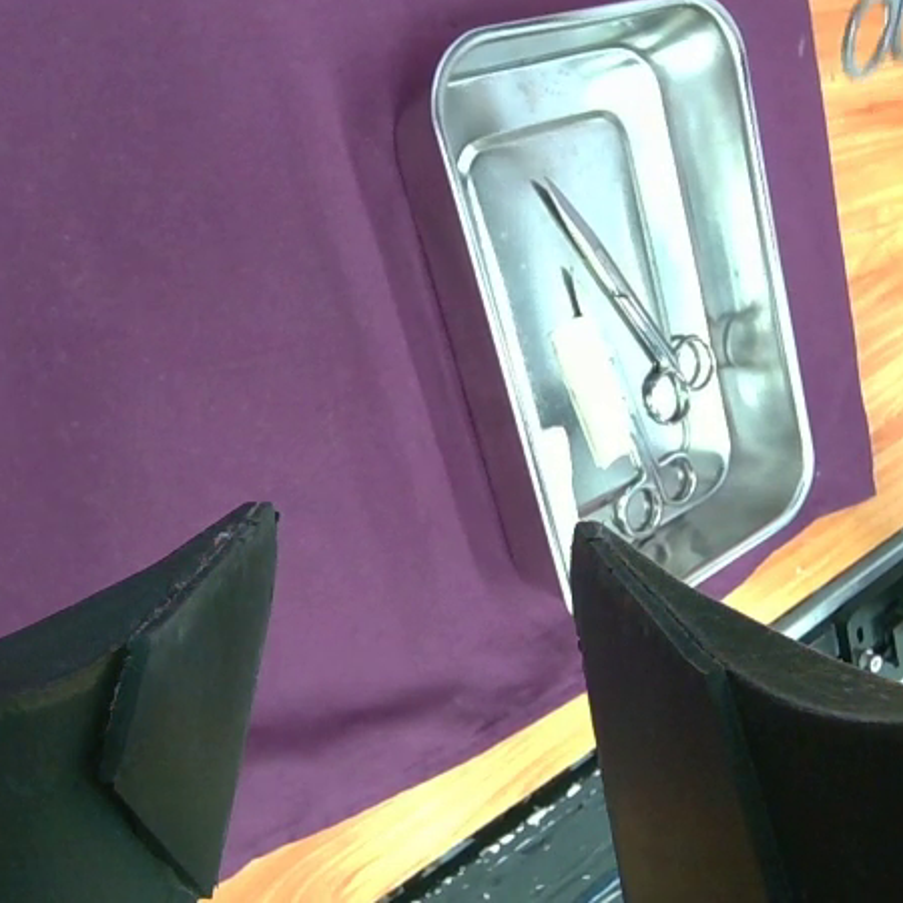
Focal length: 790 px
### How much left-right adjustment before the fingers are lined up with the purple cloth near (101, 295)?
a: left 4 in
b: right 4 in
a

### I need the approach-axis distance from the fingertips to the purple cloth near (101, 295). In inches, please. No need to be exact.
5 in

